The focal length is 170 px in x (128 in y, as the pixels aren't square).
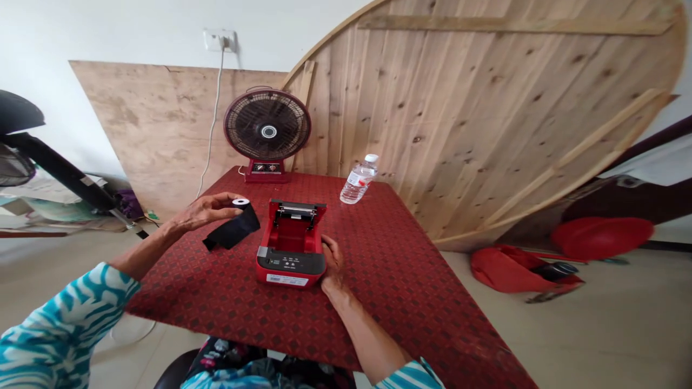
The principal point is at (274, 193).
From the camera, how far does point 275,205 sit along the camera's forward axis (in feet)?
1.188

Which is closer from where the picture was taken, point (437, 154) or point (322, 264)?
point (322, 264)

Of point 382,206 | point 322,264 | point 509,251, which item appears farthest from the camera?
point 509,251

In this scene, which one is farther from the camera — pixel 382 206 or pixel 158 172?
pixel 158 172

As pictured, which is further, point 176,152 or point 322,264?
point 176,152

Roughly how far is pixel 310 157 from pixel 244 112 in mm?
446

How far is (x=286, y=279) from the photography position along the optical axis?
1.013ft

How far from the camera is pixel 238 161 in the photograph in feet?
3.126

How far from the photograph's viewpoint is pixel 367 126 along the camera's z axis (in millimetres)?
775

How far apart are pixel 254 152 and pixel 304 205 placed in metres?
0.399

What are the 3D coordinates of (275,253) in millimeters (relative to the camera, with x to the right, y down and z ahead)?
(1, 145, 314)

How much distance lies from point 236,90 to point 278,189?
59.4 cm

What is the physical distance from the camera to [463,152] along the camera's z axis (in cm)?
83.6

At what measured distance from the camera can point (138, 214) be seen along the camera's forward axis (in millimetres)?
1342

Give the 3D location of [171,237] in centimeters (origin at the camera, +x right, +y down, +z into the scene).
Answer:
(-16.8, 9.7, 28.2)

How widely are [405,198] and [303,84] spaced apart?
92.8 centimetres

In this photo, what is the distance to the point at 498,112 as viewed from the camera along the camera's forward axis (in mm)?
719

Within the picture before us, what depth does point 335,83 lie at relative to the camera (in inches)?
26.93

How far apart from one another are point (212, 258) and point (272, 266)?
0.176m

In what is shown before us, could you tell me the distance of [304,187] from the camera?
69.4 cm

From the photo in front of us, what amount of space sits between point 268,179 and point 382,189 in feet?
1.556

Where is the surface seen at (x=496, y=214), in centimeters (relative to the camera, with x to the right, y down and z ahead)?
(137.8, 18.2, 108.0)

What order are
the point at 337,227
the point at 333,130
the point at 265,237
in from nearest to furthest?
the point at 265,237, the point at 337,227, the point at 333,130
